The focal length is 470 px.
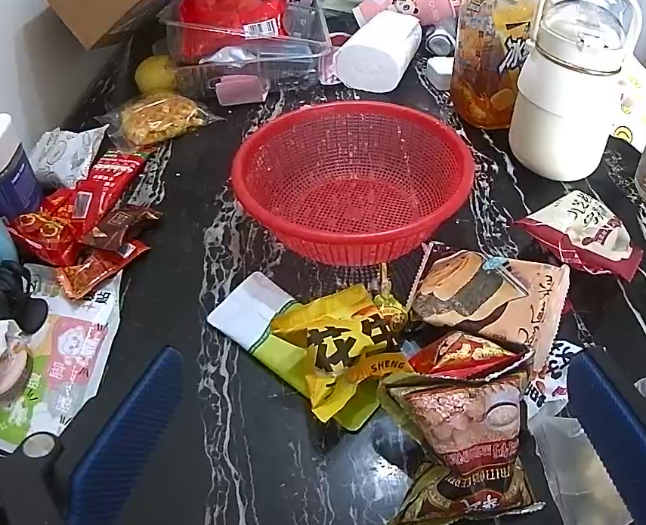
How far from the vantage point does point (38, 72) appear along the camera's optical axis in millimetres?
459

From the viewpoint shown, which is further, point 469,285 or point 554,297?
point 469,285

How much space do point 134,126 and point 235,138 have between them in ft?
0.364

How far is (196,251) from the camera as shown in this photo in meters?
0.359

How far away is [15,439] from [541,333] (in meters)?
0.342

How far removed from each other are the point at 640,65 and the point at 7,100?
0.772 metres

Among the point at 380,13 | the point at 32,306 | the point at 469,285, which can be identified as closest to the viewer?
the point at 469,285

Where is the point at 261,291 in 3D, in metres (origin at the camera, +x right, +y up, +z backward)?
(-0.043, -0.021, -0.320)

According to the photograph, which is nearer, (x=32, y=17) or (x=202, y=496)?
(x=202, y=496)

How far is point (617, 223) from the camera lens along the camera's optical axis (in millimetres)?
309

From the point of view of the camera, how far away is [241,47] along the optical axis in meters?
0.506

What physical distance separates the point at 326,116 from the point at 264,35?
0.192m

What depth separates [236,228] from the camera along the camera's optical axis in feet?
1.234

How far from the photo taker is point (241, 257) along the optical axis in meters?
0.354

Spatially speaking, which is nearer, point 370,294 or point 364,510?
point 364,510

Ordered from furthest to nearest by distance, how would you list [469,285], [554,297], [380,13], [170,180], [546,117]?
[380,13] → [170,180] → [546,117] → [469,285] → [554,297]

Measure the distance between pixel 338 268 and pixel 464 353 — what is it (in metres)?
0.133

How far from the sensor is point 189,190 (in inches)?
16.21

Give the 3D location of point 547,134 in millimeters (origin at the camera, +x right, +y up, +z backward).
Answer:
(195, 109, -360)

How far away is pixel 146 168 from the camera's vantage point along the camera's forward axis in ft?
1.433

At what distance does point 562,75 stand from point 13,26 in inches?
22.34

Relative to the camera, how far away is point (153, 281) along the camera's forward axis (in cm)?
34.0

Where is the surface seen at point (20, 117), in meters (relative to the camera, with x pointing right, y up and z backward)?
(-0.353, 0.153, -0.433)
